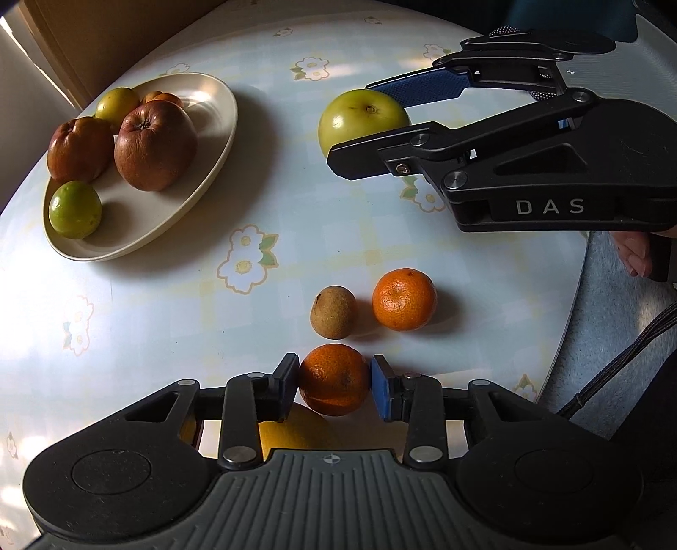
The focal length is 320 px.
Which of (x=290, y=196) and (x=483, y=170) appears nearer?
(x=483, y=170)

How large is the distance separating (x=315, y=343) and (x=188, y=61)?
13.63 inches

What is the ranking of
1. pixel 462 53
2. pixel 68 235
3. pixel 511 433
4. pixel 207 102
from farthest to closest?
pixel 207 102, pixel 68 235, pixel 462 53, pixel 511 433

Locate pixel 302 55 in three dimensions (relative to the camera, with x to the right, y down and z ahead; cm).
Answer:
(-3.4, -24.1, 26.4)

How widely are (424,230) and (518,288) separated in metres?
0.077

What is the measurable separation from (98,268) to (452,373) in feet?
0.844

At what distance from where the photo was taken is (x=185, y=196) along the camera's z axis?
8.03 inches

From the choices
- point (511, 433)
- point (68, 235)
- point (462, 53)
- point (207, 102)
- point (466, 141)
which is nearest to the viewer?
point (511, 433)

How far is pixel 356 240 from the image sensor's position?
19.9 cm

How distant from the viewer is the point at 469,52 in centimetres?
11.7

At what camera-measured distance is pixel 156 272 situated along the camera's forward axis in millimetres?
191

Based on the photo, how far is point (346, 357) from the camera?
0.137m

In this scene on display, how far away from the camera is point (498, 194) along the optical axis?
0.078m

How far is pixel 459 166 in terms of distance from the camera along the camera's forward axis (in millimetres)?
92

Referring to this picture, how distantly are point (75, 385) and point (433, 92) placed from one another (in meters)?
0.297

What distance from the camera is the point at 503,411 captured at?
0.253 feet

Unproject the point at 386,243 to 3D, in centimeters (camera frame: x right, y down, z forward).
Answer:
(3.3, -2.7, 19.9)

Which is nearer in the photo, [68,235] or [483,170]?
[483,170]

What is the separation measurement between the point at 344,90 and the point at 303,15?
195 mm

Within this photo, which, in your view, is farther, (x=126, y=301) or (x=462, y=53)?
(x=126, y=301)

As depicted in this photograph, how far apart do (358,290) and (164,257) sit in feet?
0.435

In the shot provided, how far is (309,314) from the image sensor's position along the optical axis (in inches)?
7.25

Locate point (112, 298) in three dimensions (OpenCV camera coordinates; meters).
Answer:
(-0.158, 0.008, 0.184)
